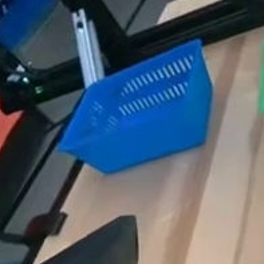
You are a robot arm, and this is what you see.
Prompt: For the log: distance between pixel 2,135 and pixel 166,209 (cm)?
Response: 228.0cm

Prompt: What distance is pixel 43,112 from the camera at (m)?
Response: 2.905m

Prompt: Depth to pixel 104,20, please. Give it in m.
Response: 0.604m

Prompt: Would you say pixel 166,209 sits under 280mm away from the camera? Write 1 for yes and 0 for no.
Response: 0

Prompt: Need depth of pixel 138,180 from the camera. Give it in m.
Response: 0.441m

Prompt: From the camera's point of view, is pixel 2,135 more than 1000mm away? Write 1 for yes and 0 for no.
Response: 1

